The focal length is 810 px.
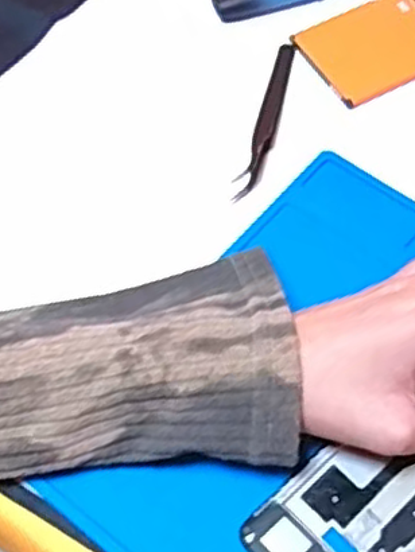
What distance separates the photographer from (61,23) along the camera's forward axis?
0.501 metres

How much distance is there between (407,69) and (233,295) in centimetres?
19.7

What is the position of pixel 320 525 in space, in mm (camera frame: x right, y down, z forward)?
(47, 105, 332)

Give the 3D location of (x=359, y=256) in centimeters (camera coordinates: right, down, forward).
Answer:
(7.8, -1.0, 41.0)

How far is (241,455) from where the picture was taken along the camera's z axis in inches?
12.78

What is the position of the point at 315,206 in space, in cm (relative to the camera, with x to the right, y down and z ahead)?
(5.7, -3.6, 42.1)

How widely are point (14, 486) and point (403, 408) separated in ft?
0.551

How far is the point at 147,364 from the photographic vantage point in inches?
12.79

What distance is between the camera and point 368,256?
16.11 inches

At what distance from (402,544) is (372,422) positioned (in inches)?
2.22

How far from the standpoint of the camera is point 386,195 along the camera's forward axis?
42.2 cm

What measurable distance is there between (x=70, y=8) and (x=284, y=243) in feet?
0.688

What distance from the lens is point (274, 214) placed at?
419 mm

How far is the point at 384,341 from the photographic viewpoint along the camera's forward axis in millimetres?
317

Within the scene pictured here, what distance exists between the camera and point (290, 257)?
409 millimetres

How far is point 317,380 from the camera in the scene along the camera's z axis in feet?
1.051
